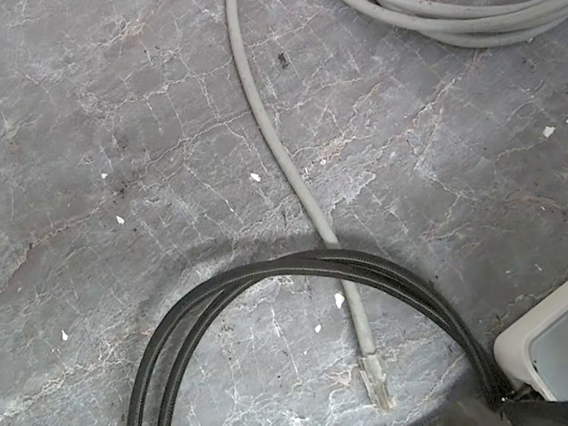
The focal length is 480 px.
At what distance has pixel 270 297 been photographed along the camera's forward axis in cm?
23.7

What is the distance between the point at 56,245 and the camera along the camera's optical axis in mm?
230

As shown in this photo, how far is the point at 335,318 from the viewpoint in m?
0.238

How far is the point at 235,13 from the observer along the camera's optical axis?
261 mm

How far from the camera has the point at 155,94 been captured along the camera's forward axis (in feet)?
0.822

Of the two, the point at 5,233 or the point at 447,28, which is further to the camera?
the point at 447,28

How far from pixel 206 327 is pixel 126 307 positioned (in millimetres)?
40

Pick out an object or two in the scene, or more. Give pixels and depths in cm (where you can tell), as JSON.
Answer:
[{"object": "plug", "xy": [376, 377], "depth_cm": 22.7}, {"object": "grey cable", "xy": [249, 71]}]

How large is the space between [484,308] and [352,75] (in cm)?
12.6

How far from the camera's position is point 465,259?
0.250 meters

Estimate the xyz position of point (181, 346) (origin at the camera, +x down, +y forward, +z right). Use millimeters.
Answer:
(58, 228, -50)

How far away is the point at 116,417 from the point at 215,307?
0.065 meters

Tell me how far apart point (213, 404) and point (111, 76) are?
0.548 feet

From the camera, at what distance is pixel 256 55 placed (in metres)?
0.262

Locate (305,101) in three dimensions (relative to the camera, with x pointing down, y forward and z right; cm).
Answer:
(-5.7, 25.9, 1.0)

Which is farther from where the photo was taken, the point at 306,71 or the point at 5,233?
the point at 306,71

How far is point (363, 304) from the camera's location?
0.238 meters
